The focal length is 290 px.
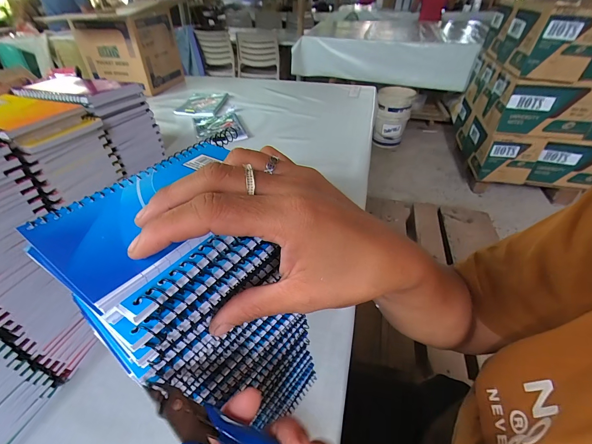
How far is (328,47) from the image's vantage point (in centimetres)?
254.6

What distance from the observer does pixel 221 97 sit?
1.160 meters

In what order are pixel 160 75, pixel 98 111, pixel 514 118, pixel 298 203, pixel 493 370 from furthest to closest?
pixel 514 118
pixel 160 75
pixel 98 111
pixel 493 370
pixel 298 203

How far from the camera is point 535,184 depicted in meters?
1.918

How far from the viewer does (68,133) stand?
0.955ft

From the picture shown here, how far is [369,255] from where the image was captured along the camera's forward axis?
146 millimetres

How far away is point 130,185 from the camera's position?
180 mm

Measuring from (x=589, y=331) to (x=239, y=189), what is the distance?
23.1 centimetres

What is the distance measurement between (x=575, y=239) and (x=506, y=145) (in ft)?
6.255

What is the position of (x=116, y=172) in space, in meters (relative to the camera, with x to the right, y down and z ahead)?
(-0.231, -0.063, 0.357)

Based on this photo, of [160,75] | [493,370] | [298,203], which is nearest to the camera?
[298,203]

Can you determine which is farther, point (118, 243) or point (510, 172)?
point (510, 172)

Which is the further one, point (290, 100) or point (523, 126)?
point (523, 126)

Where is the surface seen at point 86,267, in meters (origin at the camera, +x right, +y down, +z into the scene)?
(-0.096, 0.021, 0.127)

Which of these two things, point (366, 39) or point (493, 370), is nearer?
point (493, 370)

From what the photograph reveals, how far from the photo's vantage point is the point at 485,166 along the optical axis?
1855 millimetres

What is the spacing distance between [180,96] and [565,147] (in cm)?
207.1

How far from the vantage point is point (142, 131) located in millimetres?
402

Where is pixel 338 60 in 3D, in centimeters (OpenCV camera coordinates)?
(35.7, -142.1, 259.3)

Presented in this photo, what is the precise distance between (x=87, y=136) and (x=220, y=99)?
3.130ft

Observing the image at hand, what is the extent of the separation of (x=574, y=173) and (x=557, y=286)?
7.060 ft

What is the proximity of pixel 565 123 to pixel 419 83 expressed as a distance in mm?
1147

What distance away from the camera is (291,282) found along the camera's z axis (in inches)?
5.74
